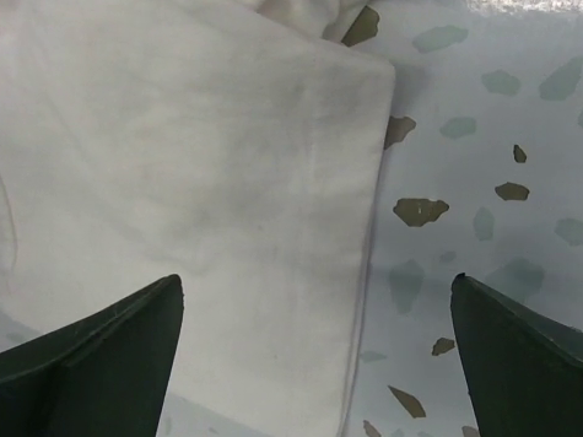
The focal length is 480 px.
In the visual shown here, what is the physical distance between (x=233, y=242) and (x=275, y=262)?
0.021 meters

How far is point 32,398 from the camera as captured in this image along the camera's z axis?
0.241ft

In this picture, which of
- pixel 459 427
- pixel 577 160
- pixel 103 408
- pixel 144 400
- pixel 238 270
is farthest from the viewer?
pixel 238 270

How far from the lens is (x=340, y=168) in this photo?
17.9 centimetres

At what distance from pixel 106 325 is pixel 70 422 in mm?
22

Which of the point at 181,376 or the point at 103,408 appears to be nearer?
the point at 103,408

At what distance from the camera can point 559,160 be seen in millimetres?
145

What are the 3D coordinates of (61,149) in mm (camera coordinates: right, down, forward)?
(-111, -34, 242)

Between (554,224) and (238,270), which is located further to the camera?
(238,270)

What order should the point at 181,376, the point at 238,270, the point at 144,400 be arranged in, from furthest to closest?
the point at 181,376
the point at 238,270
the point at 144,400

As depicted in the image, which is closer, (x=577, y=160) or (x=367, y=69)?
(x=577, y=160)

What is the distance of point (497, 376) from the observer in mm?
108

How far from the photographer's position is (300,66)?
0.574 feet

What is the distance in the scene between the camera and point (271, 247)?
0.202 meters

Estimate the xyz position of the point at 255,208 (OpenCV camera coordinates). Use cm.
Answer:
(-1.4, -0.4, 20.0)

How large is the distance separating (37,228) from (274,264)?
5.71 inches

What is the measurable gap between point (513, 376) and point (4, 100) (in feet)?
0.854

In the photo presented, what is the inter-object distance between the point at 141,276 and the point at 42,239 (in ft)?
0.225

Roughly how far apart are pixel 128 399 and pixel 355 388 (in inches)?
4.62

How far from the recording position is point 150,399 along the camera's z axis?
122mm

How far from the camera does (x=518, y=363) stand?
96mm

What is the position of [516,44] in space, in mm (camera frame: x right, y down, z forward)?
(68, -52, 142)

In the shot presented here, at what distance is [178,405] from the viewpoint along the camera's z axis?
255 mm
